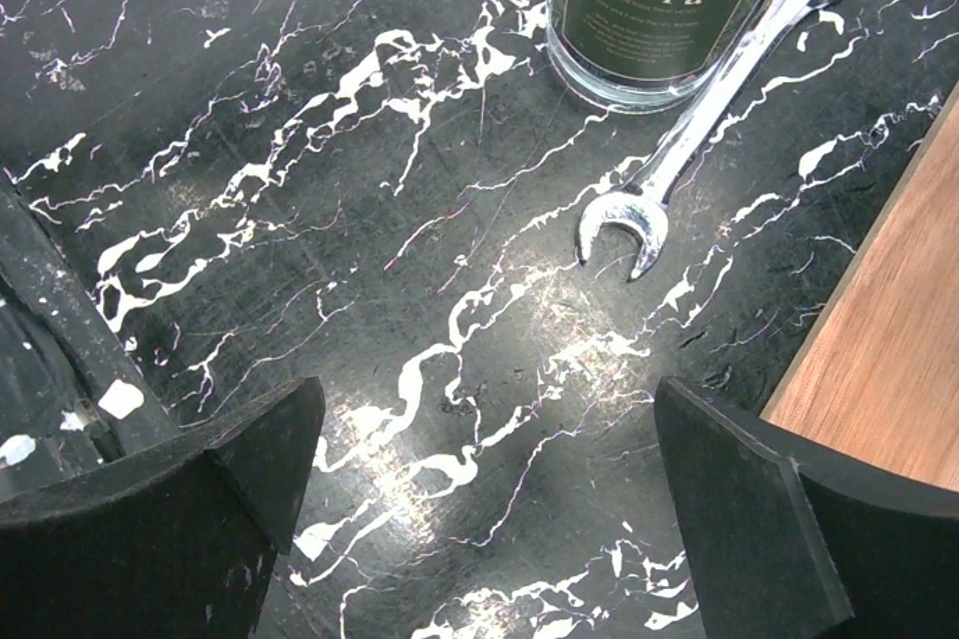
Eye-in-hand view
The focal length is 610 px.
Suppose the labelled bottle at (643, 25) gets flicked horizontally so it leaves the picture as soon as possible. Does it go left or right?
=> right
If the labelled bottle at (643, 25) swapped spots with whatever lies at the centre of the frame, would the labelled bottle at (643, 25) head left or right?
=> left
